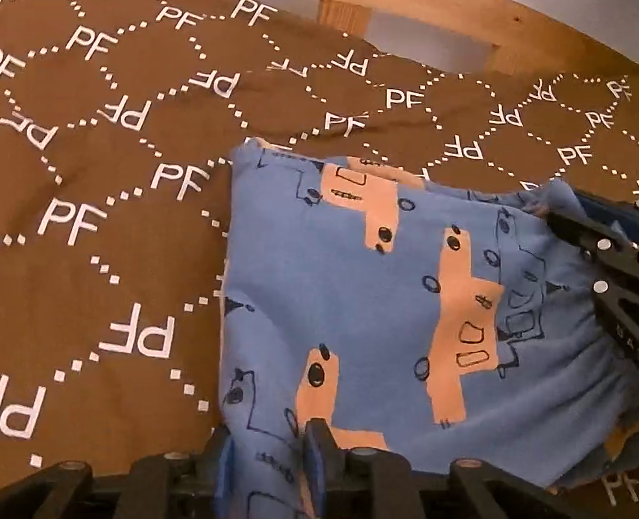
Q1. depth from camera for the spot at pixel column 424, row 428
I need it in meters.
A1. 0.183

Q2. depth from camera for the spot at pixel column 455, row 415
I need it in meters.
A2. 0.188

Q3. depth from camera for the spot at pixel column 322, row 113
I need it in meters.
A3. 0.356

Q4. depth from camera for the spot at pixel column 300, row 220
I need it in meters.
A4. 0.220

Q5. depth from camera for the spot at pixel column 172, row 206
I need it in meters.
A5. 0.259

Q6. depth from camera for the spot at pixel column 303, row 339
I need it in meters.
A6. 0.184

